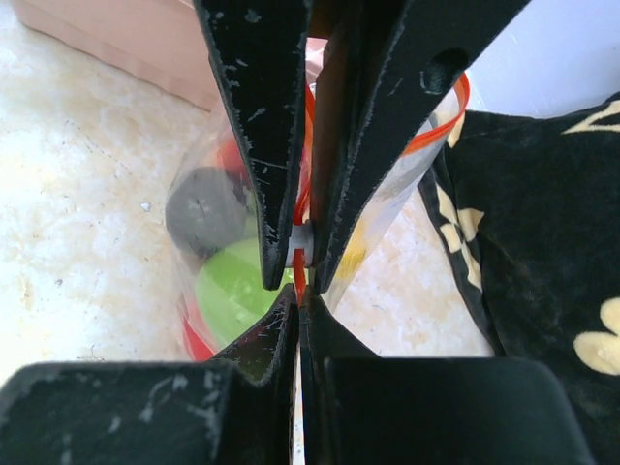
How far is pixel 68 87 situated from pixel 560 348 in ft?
1.773

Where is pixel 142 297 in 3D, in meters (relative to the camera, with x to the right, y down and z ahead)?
(-0.138, 0.051, 0.311)

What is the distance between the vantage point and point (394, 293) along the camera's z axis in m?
0.437

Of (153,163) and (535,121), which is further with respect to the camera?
(535,121)

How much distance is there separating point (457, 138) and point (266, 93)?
53.6cm

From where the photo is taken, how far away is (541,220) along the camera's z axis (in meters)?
0.413

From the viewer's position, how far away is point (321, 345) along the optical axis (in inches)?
3.36

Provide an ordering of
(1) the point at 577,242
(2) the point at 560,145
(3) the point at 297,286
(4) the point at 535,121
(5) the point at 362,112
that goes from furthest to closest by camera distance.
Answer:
(4) the point at 535,121
(2) the point at 560,145
(1) the point at 577,242
(3) the point at 297,286
(5) the point at 362,112

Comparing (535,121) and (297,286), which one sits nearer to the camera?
(297,286)

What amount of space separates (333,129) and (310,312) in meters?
0.051

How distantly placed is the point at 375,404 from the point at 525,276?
18.19 inches

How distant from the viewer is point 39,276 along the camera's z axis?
11.10 inches

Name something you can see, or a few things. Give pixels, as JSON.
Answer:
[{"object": "zipper", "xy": [441, 136]}]

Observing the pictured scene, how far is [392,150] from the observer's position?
0.266 ft

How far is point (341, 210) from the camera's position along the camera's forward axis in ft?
0.308

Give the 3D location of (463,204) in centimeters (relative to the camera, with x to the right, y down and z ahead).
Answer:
(20.3, -4.1, 50.1)

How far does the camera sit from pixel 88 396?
32 mm

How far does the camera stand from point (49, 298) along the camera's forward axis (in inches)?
11.06
